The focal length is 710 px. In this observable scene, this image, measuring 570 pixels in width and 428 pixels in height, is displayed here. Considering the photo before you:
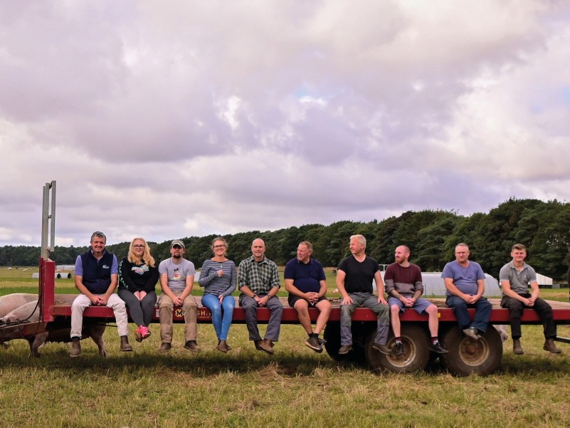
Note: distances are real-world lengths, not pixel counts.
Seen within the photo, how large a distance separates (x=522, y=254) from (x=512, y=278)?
38cm

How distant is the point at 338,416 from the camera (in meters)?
6.81

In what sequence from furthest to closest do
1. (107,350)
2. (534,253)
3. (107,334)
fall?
(534,253), (107,334), (107,350)

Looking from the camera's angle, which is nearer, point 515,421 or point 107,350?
point 515,421

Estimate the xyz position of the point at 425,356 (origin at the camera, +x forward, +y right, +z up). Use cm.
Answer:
(959, 191, -193)

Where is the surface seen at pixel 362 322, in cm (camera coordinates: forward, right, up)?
(970, 107, -150)

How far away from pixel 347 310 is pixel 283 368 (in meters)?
1.33

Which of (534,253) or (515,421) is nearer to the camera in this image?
(515,421)

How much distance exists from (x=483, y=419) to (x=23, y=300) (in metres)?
8.24

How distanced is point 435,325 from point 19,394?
17.1 ft

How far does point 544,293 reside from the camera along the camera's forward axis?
171 feet

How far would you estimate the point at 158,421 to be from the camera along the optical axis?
667 cm

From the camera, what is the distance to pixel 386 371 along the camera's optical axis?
940 centimetres

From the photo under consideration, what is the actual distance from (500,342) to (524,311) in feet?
1.79

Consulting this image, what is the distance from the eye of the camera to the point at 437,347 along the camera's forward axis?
9.42m

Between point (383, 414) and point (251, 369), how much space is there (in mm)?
3099

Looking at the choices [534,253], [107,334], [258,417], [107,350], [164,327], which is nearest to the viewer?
[258,417]

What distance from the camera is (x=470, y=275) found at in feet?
32.8

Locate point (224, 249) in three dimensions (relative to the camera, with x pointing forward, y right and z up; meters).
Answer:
(9.62, -0.82, -0.49)

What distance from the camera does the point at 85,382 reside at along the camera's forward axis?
8.39 m

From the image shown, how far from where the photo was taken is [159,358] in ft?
34.6

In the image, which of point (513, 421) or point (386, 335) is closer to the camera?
point (513, 421)

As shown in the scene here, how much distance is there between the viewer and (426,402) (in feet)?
25.4
